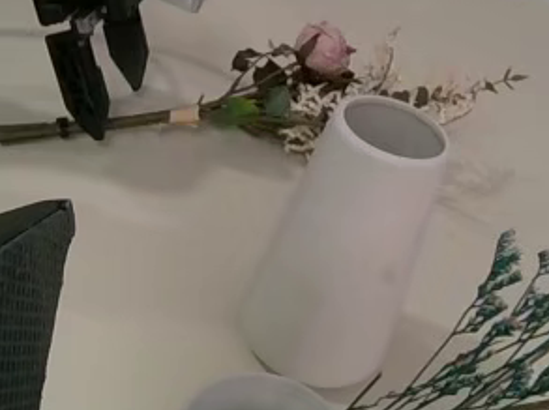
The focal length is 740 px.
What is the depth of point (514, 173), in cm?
59.1
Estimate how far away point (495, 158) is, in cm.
60.3
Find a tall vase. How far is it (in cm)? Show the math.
Location: (328, 291)
Endpoints: (285, 215), (412, 266)
Apparent size = √((412 − 285)² + (266 − 215)²) = 137 px
Physical size ≈ 6.4 cm
Depth = focal length × physical size ÷ apparent size = 740 × 6.4 ÷ 137 = 34.6 cm
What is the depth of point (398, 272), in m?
0.342
